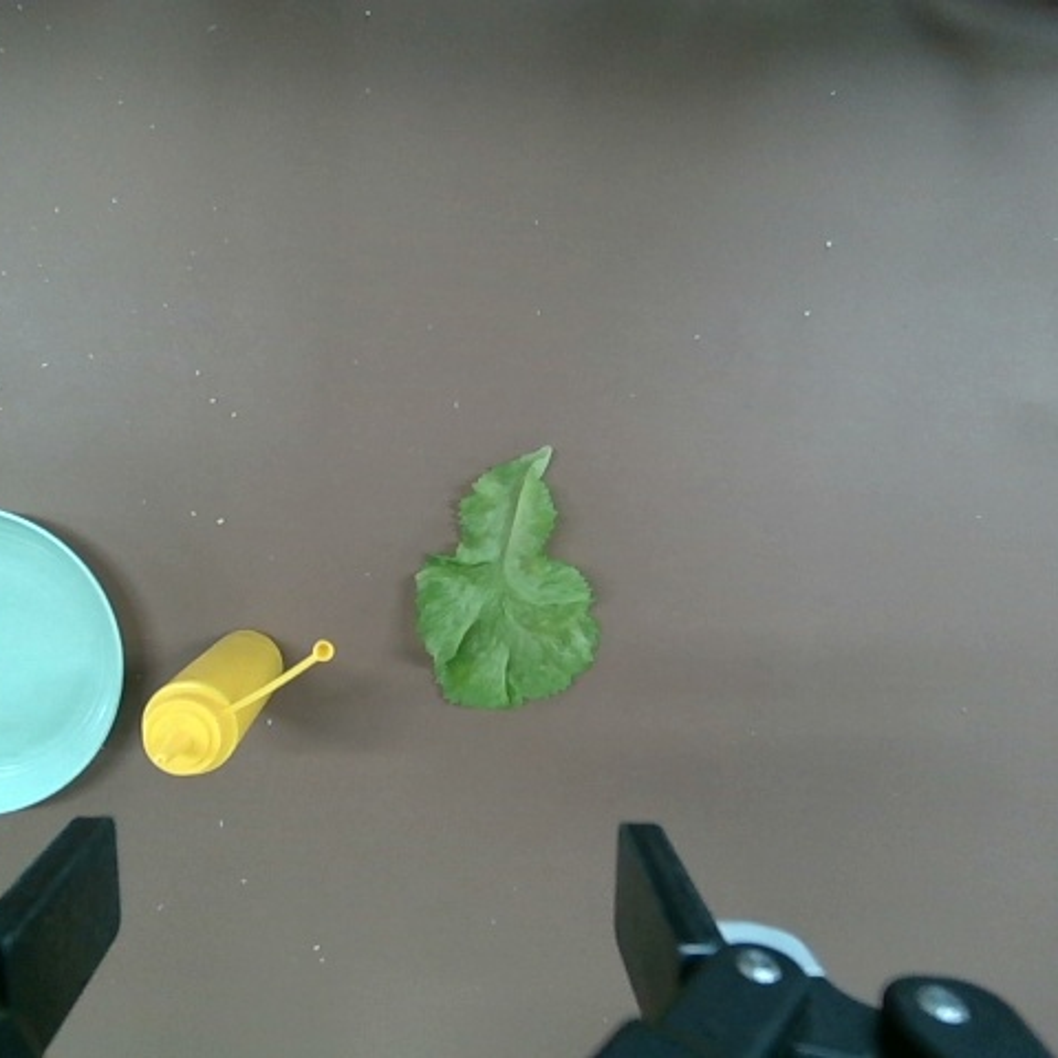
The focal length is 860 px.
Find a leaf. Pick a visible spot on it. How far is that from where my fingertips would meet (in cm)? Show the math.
Where the fingertips would meet: at (376, 843), depth ≈ 16.4 cm
Leaf: at (505, 622), depth ≈ 53.4 cm
Forward = object depth - fingertip depth = 53.4 - 16.4 = 37.0 cm
Right of the fingertips ≈ 5.7 cm
Down from the fingertips ≈ -0.4 cm
Straight-line distance = sqrt(forward^2 + right^2 + down^2) = sqrt(37.0^2 + 5.7^2 + (-0.4)^2) = 37.4 cm
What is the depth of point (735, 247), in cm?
52.8
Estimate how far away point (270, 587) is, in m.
0.548
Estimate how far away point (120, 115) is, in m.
0.523
